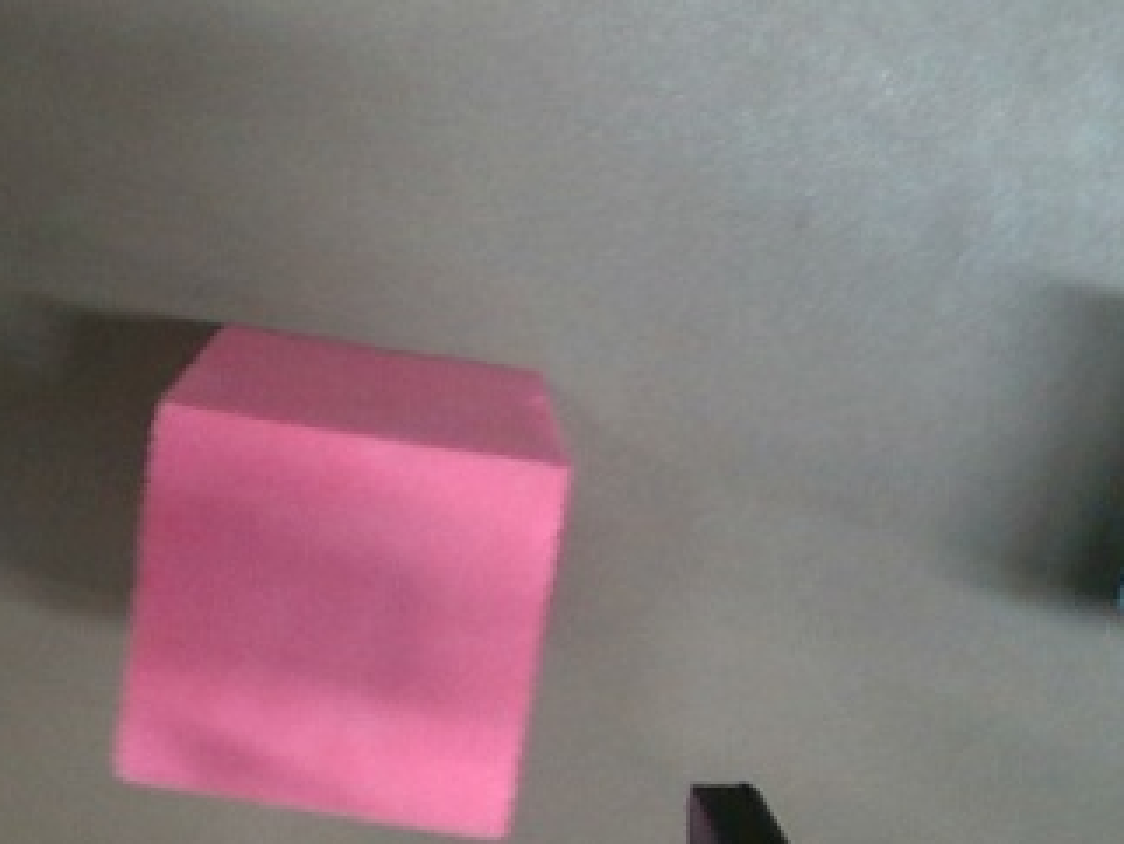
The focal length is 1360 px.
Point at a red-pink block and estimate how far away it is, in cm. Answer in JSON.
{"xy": [344, 583], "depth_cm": 19.8}
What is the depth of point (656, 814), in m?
0.264
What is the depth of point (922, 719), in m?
0.259
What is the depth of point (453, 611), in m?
0.198
